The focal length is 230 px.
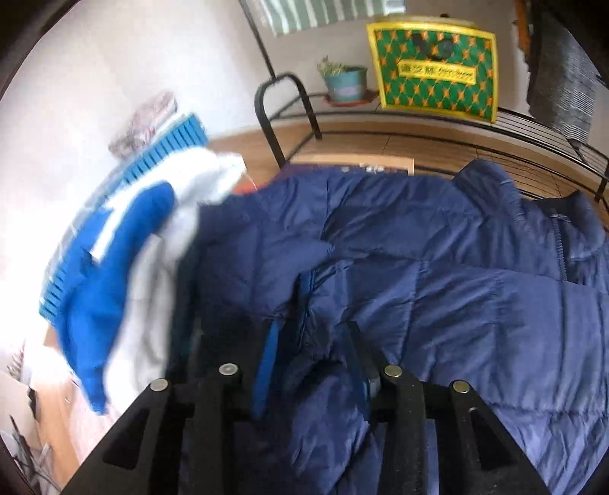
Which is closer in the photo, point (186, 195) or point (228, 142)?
point (186, 195)

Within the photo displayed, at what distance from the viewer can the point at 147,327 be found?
14.8 centimetres

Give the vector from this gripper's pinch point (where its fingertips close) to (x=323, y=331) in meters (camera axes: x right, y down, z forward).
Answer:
(0.011, 0.006, 0.021)

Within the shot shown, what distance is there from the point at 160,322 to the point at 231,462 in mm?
152

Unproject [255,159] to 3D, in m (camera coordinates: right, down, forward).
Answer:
(-0.247, -0.542, 1.094)

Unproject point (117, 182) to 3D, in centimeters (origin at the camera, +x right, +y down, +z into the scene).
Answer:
(-121.3, -54.4, 109.6)

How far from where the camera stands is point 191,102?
1309mm

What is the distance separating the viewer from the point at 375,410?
6.1 centimetres

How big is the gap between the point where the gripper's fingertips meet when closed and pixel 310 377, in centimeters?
3.2

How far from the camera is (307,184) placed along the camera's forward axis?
0.737ft

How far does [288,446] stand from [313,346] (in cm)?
6.7

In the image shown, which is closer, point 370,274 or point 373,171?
point 370,274

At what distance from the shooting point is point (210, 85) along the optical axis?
3.717 feet

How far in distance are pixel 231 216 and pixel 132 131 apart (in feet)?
5.922

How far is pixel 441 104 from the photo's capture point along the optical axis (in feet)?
1.401

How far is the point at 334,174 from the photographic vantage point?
23.5cm

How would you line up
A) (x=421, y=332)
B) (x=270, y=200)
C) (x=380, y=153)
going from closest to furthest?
(x=421, y=332) < (x=270, y=200) < (x=380, y=153)

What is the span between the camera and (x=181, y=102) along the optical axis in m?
1.324

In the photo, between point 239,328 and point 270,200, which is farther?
point 270,200

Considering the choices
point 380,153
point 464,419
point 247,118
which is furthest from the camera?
point 247,118

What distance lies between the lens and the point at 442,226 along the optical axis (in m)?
0.168

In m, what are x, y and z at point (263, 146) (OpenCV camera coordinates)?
(-0.226, -0.664, 1.167)

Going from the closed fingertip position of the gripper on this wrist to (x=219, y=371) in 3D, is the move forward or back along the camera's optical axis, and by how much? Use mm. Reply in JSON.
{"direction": "back", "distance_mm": 54}

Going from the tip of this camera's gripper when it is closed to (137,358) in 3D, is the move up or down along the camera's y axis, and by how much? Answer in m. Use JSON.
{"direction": "down", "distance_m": 0.034}

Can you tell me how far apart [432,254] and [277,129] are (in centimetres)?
136.4

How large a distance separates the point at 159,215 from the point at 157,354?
0.363 ft

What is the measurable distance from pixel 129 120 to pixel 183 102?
45.2cm
